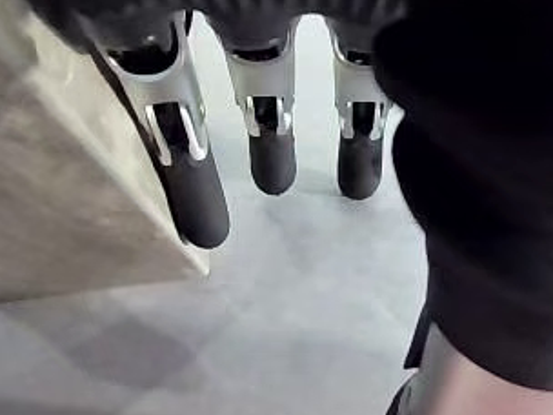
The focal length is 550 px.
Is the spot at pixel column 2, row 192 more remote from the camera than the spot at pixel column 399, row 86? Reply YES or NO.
YES.
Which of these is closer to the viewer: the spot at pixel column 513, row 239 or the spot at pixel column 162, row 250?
The spot at pixel column 513, row 239.
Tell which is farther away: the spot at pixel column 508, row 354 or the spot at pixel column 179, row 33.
The spot at pixel column 179, row 33.
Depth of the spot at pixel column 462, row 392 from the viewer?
87 millimetres.
